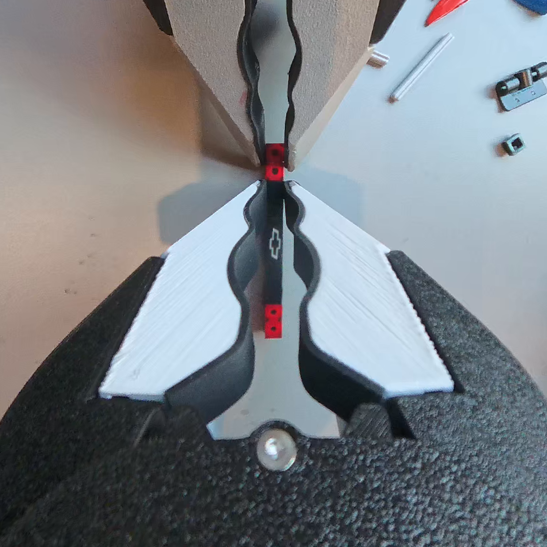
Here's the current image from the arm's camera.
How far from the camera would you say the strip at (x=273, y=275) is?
Roughly 163 mm.
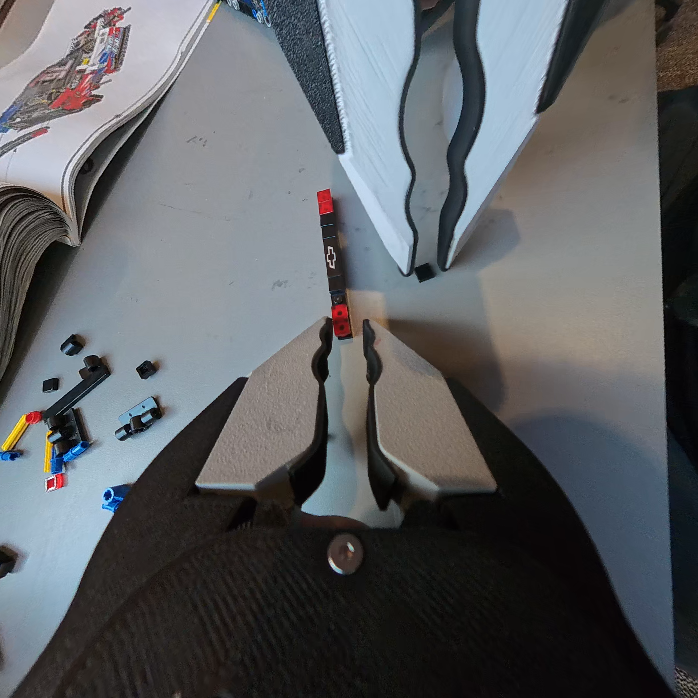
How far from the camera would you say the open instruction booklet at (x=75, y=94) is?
Roughly 236 mm.
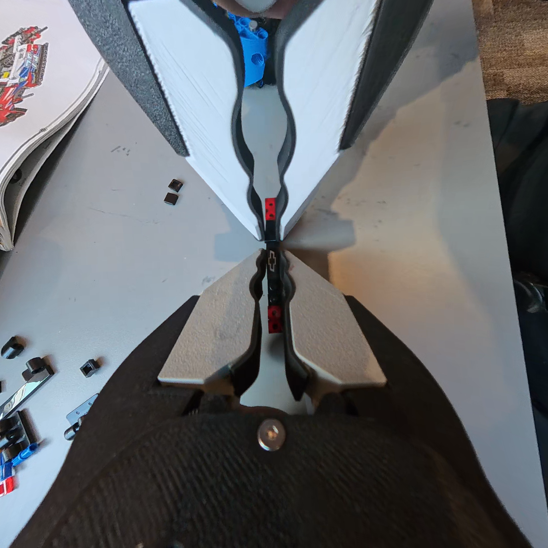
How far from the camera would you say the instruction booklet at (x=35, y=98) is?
Roughly 208 mm.
